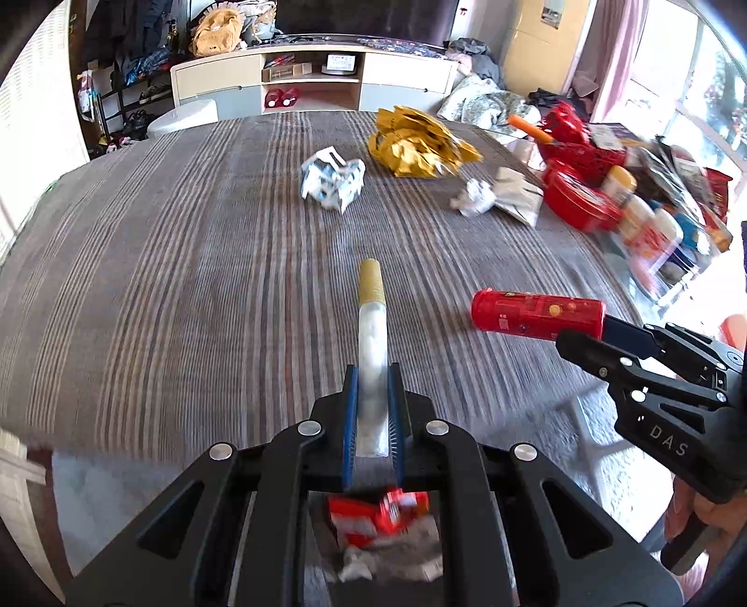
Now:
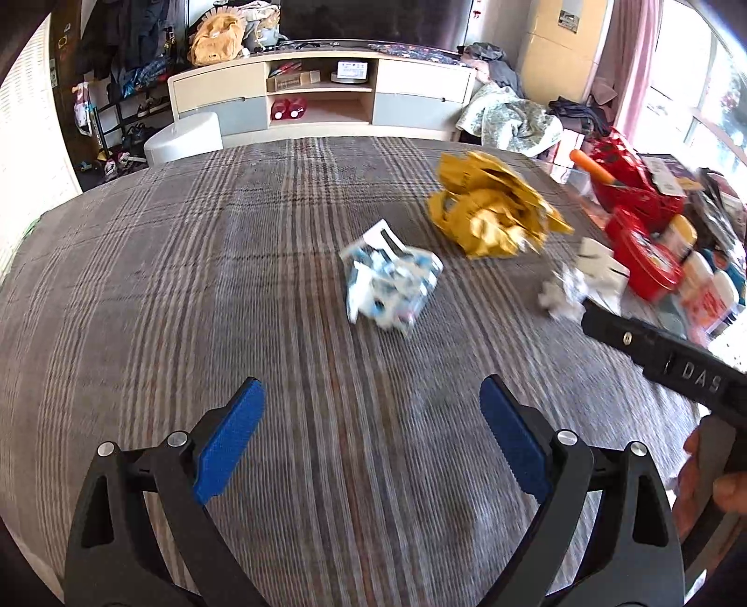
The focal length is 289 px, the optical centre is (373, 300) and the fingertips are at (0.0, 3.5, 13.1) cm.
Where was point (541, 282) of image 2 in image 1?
[458, 196]
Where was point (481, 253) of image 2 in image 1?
[404, 171]
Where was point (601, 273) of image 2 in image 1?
[515, 192]
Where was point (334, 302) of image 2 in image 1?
[296, 197]
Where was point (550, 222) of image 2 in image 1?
[462, 152]
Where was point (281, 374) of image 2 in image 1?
[255, 230]
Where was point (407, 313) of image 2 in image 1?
[340, 194]
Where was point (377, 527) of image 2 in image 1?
[302, 317]
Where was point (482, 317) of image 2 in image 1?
[400, 208]
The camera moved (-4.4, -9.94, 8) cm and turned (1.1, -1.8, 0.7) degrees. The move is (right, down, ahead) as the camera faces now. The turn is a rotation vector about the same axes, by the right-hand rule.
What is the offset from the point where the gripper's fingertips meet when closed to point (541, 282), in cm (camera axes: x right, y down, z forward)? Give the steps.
Match in image 1: (458, 196)
Lens distortion: too large to triangulate
Depth by eye ≈ 22.8 cm
Right of the camera ≈ 15.1 cm
Down from the camera ≈ -1.7 cm
Offset = (right, down, depth) - fingertips = (15.1, -1.7, 22.8) - (0.0, 3.5, 13.1) = (15.1, -5.2, 9.7) cm
Would the fingertips close on that exact spot? no
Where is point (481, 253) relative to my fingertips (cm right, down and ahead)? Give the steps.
Match in image 1: (404, 171)
Lens distortion: too large to triangulate
Depth by eye ≈ 21.5 cm
Right of the camera ≈ 8.5 cm
Down from the camera ≈ -3.7 cm
Offset = (right, down, depth) - fingertips = (8.5, -3.7, 21.5) - (0.0, 3.5, 13.1) = (8.5, -7.2, 8.4) cm
Would the fingertips close on that exact spot? no
